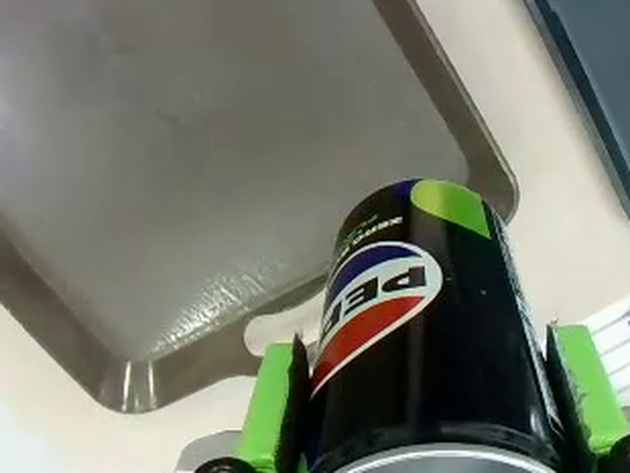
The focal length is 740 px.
Along the camera's viewing axis, point (568, 199) is 40.6 cm out.
The camera is separated from point (549, 380) by 12.9 cm.
Out of point (82, 277) and point (177, 53), closest to the camera is point (177, 53).
The estimated depth of point (283, 21) from the camera is 34.9 cm.
